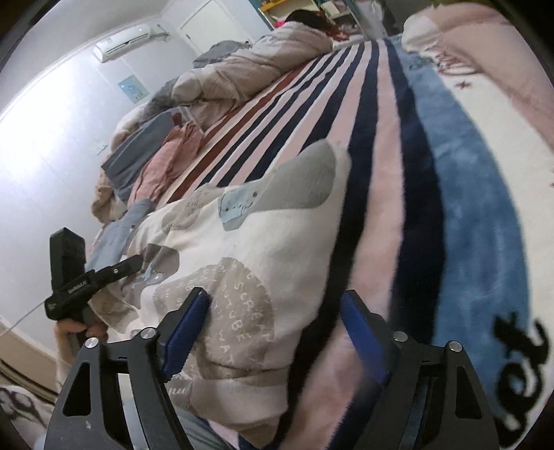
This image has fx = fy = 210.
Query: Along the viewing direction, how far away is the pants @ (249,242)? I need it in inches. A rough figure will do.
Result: approx. 4 inches
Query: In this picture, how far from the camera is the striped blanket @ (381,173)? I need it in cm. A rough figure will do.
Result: approx. 16 centimetres
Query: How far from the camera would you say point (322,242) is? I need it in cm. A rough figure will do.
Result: approx. 11 centimetres
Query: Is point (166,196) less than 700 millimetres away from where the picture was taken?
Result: yes
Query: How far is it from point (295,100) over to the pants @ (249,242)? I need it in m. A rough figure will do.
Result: approx. 0.47 metres
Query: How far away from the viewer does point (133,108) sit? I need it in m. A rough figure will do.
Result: approx. 1.84 metres
